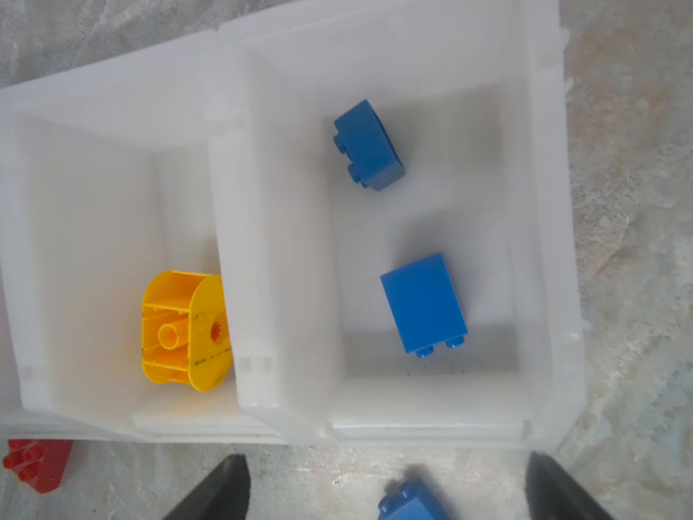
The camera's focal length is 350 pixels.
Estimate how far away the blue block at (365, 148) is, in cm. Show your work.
Actual span: about 2.1 cm
Opposite edges: (348, 157), (388, 137)
Span in pixels = sqrt((388 - 348)^2 + (157 - 137)^2) = 45 px
Distance = focal length * actual span / span in pixels = 350 * 2.1 / 45 = 16.3 cm
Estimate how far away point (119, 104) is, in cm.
16.4
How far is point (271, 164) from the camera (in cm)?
14.6
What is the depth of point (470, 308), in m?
0.198
